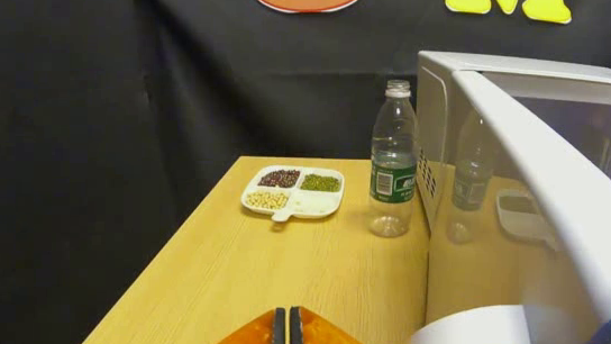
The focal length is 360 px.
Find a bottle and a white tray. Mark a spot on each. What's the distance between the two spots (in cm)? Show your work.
Bottle: pixel (395, 153), depth ≈ 40.7 cm
White tray: pixel (310, 204), depth ≈ 51.0 cm
Gap in the image plane ≈ 12.6 cm
Depth gap = 51.0 − 40.7 = 10.3 cm
Distance = √(gap in the image plane² + depth gap²) = √(12.6² + 10.3²) = 16.3 cm
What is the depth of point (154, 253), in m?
0.760
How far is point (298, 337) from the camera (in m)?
0.111
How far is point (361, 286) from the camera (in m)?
0.356
